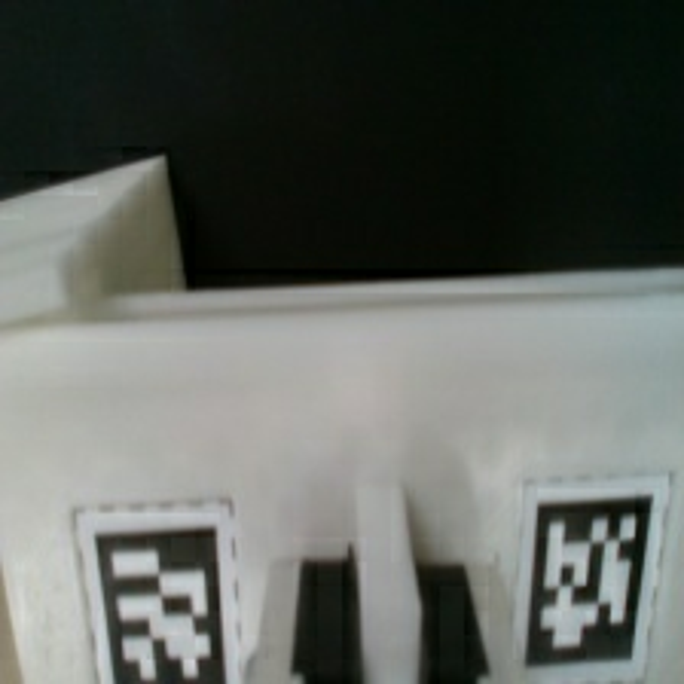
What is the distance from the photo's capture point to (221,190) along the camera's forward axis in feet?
0.414

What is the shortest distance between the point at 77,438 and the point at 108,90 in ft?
0.165

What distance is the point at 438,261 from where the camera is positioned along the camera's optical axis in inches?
5.25

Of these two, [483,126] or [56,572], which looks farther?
[483,126]

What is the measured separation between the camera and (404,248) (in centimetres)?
13.2

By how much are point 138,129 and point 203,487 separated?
5.5 centimetres

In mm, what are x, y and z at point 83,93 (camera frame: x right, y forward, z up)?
(-65, 119, 34)

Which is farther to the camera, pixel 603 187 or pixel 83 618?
pixel 603 187

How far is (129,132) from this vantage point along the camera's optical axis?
12.2 centimetres

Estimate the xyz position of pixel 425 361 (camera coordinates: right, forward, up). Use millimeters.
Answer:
(16, 99, -3)

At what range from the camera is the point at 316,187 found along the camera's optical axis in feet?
0.418

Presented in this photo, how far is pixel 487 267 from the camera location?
0.442ft

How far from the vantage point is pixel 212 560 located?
0.107 meters

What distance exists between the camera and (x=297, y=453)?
102 mm

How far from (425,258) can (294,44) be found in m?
0.047

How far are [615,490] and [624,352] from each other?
0.061ft

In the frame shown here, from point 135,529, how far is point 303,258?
2.19 inches

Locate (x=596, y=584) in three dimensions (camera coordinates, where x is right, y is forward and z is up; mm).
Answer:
(58, 113, -32)

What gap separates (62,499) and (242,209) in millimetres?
56

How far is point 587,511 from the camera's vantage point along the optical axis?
4.28 inches

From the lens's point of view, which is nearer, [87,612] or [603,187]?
[87,612]
